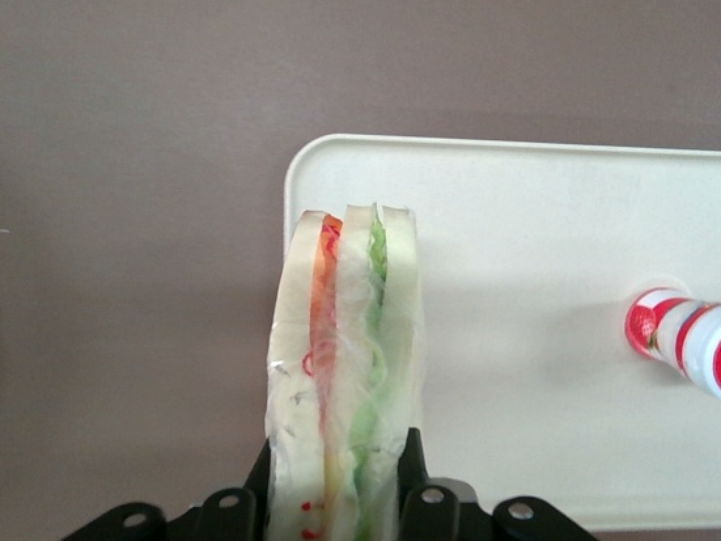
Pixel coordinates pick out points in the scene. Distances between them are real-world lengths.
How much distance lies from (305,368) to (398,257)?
5.7 centimetres

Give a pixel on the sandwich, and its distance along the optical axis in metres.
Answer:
[348, 380], 0.149 metres

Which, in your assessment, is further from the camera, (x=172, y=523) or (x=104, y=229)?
(x=104, y=229)

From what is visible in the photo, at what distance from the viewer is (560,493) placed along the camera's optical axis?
35.2cm

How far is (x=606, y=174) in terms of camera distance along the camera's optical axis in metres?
0.32

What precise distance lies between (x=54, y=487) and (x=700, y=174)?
47.3 cm

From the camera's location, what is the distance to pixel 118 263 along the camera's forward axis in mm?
321

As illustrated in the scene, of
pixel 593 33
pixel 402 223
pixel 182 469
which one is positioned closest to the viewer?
pixel 402 223

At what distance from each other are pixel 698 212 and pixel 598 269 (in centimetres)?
7.7

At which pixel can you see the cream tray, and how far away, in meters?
[543,287], 0.332 meters

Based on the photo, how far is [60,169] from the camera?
0.31 metres

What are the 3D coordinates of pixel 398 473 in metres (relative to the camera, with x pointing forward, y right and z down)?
(0.130, 0.010, 0.052)

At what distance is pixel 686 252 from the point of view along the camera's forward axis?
0.33 metres

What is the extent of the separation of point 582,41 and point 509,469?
0.945 feet

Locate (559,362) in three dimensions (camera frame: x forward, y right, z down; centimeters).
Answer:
(33.9, 13.5, 6.2)

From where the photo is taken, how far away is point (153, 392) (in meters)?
0.33

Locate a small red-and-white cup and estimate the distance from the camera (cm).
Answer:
[712,349], 25.9 cm

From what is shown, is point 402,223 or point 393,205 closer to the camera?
point 402,223

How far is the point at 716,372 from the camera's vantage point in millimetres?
258

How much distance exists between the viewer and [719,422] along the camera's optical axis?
35.2 cm
